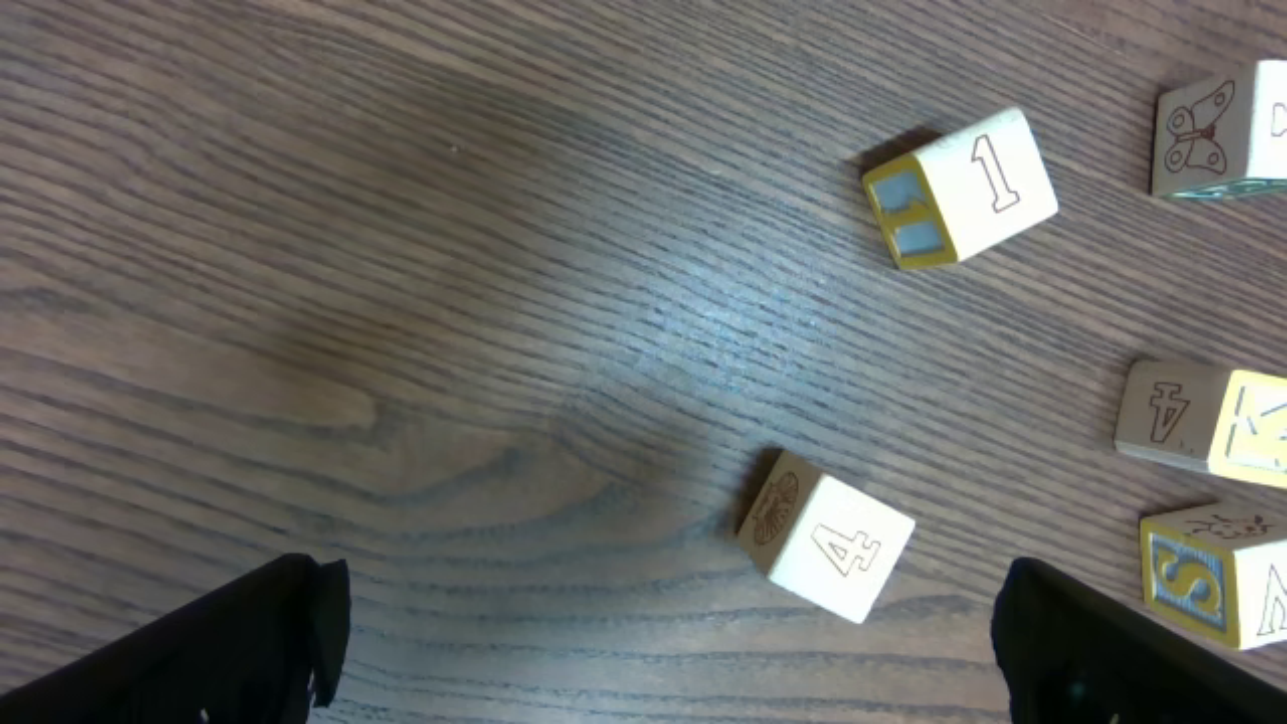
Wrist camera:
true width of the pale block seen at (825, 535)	3.9 centimeters.
